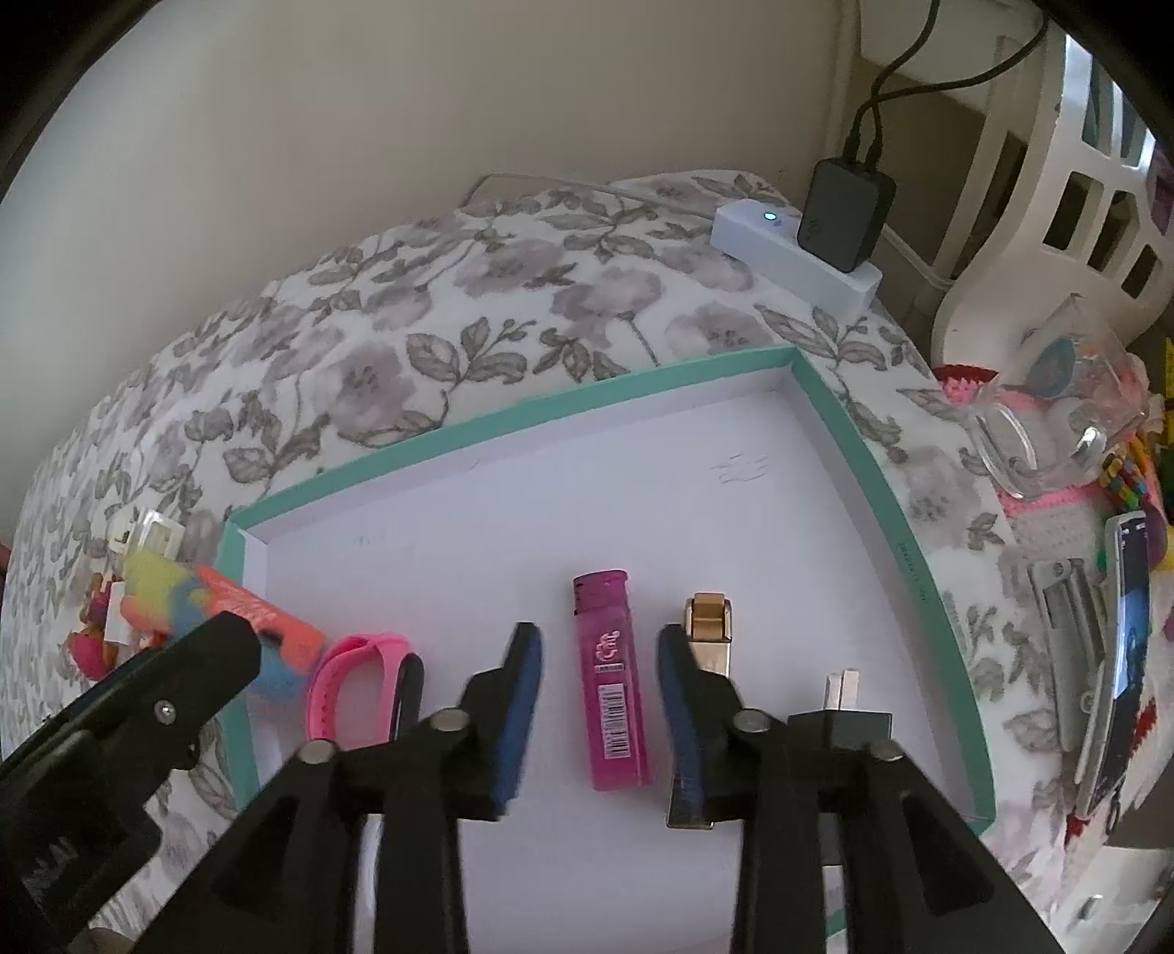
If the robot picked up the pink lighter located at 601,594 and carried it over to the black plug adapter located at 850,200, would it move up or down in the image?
up
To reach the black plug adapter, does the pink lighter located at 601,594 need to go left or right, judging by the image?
right
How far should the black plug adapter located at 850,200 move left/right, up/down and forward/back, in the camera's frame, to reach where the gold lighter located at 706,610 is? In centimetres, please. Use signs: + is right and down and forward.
(-10.2, 20.6, -2.5)
